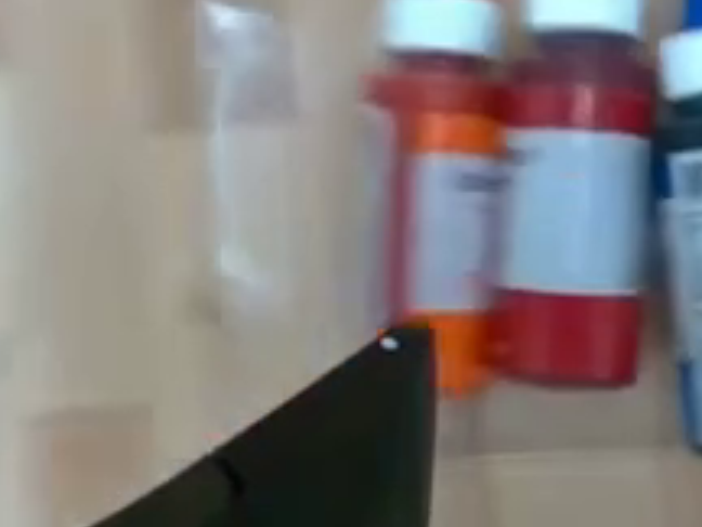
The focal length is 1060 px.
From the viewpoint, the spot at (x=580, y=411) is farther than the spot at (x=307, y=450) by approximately nineteen centimetres.
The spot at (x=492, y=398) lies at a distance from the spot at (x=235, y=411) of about seven centimetres.
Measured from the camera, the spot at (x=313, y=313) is thirty centimetres away.
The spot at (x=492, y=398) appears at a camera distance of twenty-eight centimetres.
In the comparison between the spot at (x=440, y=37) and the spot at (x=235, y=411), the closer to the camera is the spot at (x=440, y=37).
